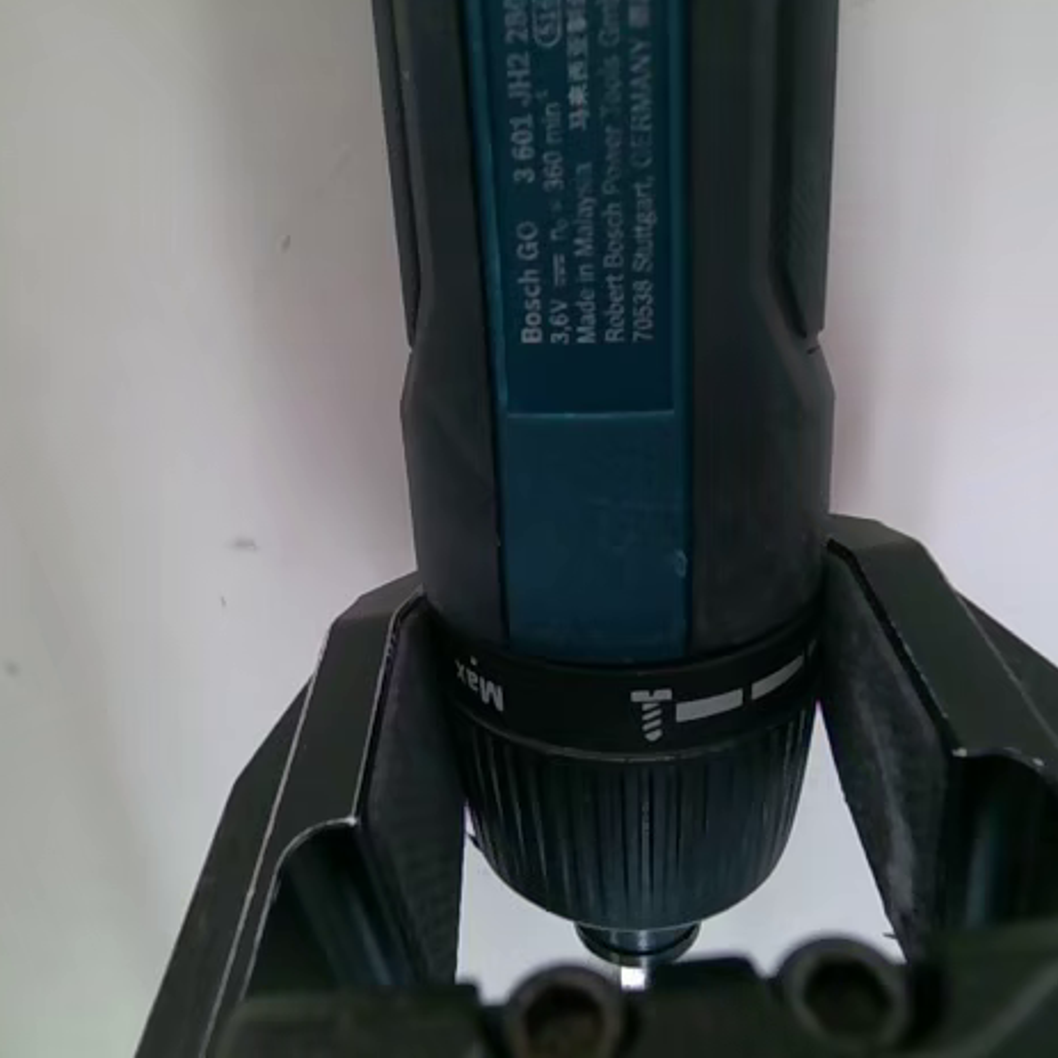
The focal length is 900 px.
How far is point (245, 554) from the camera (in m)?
0.127
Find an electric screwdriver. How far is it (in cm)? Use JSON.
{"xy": [608, 126], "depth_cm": 6.1}
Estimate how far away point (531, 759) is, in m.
0.081
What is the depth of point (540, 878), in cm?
8.9
